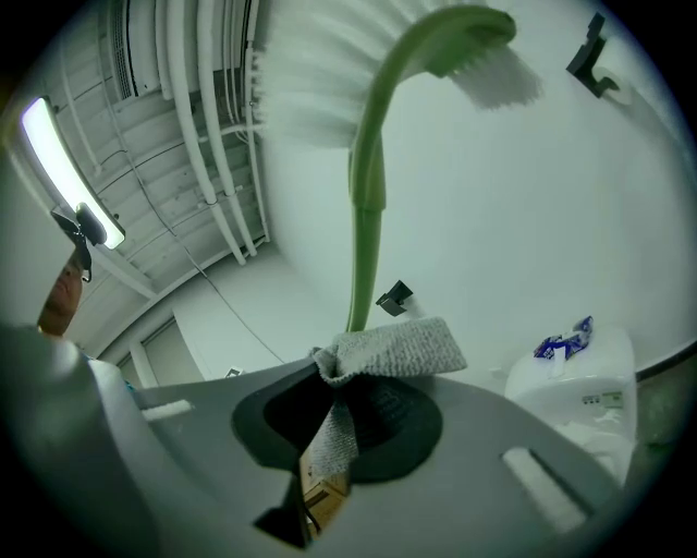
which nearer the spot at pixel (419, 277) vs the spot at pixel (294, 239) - the spot at pixel (419, 277)
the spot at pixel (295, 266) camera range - 6 feet
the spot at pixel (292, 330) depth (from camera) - 5 feet
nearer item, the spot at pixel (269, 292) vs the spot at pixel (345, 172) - the spot at pixel (345, 172)
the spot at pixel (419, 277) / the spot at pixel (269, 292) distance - 5 feet
